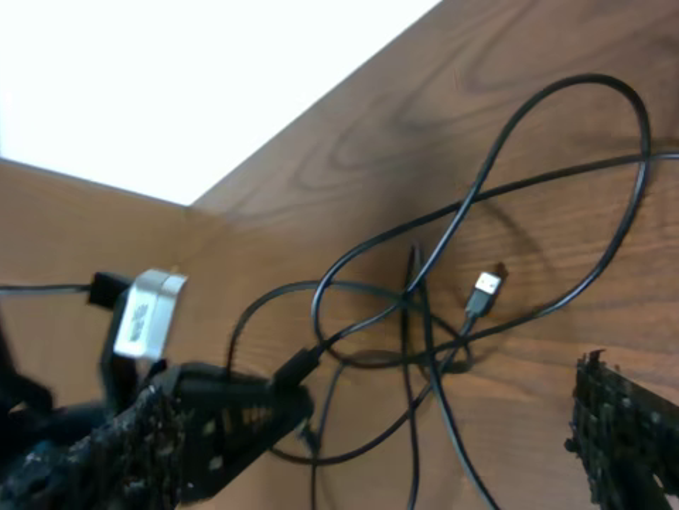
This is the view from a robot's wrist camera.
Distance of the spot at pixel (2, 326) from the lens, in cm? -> about 24.8 centimetres
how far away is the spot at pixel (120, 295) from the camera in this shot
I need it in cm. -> about 24.8 centimetres
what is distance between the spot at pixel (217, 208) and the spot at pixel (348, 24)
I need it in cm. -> about 47.5 centimetres
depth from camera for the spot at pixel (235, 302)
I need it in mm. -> about 680 millimetres
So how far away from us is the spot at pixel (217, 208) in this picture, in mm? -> about 848 millimetres
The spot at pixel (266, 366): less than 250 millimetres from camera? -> no
